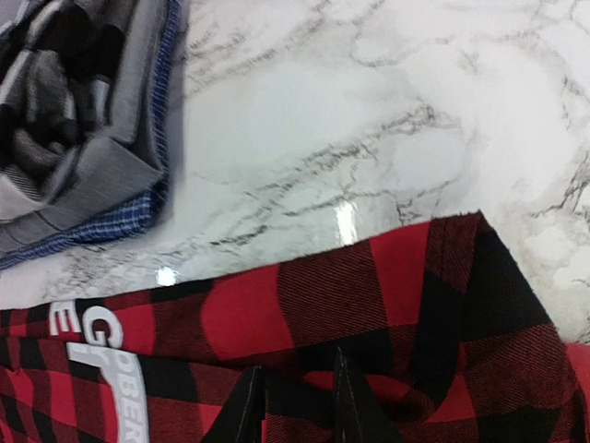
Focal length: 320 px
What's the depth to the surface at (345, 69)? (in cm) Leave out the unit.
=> 15.0
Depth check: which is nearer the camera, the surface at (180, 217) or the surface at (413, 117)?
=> surface at (413, 117)
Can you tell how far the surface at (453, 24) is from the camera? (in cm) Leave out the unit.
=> 13.5
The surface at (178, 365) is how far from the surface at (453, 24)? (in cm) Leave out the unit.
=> 22.6
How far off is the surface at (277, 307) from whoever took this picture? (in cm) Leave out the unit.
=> 12.0
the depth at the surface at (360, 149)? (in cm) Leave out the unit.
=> 13.9
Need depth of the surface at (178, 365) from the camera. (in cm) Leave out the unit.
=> 13.3
